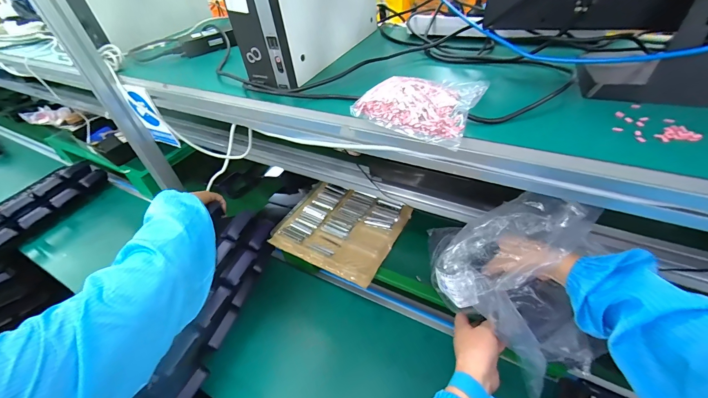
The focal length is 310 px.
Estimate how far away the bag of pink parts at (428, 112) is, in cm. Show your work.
Endpoints: (350, 106), (460, 142)
Physical size ~ 15.0 cm
Size in pixels = sqrt((460 - 350)**2 + (142 - 106)**2) = 116 px
Distance = focal length * physical size / size in pixels = 310 * 15.0 / 116 = 40.1 cm
